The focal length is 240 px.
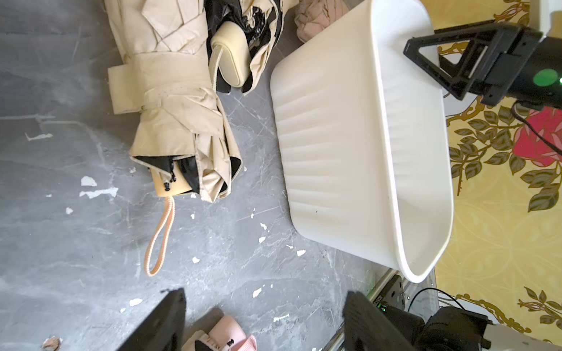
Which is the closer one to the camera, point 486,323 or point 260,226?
point 260,226

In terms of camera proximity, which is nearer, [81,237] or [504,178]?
[81,237]

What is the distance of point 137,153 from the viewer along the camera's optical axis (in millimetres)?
148

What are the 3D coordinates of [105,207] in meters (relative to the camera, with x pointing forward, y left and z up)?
(0.172, 0.132, -0.022)

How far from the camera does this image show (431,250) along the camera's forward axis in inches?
11.02

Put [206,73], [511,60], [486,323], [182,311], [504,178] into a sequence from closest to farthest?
[182,311]
[206,73]
[511,60]
[486,323]
[504,178]

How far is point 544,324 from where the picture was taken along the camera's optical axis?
560mm

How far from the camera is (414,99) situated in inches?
12.68

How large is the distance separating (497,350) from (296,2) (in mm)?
446

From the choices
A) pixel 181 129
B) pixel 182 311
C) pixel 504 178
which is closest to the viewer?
pixel 182 311

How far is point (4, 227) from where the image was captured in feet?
0.443

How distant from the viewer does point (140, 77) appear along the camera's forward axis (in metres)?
0.151

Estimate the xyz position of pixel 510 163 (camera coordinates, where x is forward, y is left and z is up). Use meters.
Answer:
(0.530, -0.460, 0.024)

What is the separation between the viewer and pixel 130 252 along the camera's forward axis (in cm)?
18.4

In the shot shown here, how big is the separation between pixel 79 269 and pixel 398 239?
0.236 metres

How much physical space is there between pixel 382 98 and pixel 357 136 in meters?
0.034

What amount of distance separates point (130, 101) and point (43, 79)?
0.188 feet

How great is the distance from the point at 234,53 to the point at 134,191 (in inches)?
5.44

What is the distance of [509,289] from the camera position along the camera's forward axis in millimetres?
584

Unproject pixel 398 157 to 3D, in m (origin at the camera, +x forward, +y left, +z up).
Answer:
(0.349, -0.159, 0.023)

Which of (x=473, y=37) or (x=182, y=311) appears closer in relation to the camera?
(x=182, y=311)

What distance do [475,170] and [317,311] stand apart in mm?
476

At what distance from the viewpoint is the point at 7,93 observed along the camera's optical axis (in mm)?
136
